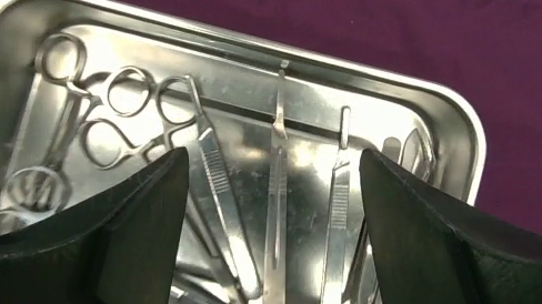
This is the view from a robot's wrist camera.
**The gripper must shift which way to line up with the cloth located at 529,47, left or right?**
right

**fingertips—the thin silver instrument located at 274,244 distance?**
104 mm

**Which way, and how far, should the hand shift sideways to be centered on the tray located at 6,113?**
left by 141 mm

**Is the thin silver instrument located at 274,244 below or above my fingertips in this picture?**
below

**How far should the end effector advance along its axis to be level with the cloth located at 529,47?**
99 mm

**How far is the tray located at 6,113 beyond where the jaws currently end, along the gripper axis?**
60 mm

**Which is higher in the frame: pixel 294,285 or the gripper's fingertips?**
the gripper's fingertips

